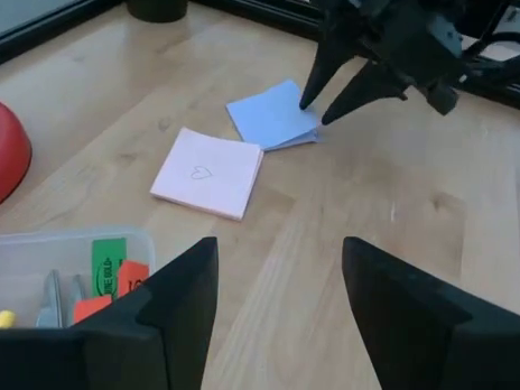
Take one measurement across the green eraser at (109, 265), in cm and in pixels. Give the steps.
Physical size ≈ 3.4 cm
Opposite edges: (109, 239), (109, 294)
Size in the image = 294 - 239 = 55 px
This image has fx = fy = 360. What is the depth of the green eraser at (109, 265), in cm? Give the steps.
Depth = focal length × physical size / size in the image = 360 × 3.4 / 55 = 22.3 cm
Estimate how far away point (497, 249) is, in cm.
29.8
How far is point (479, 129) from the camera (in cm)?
41.0
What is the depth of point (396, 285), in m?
0.075
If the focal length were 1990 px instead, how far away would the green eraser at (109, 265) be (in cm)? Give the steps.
Depth = focal length × physical size / size in the image = 1990 × 3.4 / 55 = 123.0 cm
